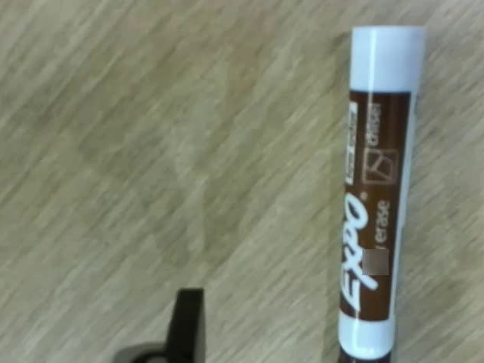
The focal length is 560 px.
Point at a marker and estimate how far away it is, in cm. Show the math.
Location: (387, 47)
Edges: (342, 226), (402, 229)
Size in the image = sqrt((402 - 342)^2 + (229 - 226)^2) = 60 px
Actual size: about 1.6 cm
Distance = focal length * actual size / size in the image = 560 * 1.6 / 60 = 14.9 cm
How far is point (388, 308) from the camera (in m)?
0.168
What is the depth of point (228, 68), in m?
0.154
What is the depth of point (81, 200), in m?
0.168
